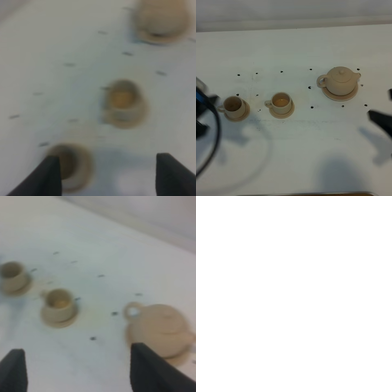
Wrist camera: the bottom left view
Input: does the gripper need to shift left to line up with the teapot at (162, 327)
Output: no
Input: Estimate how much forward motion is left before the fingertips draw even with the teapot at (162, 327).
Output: around 22.2 cm
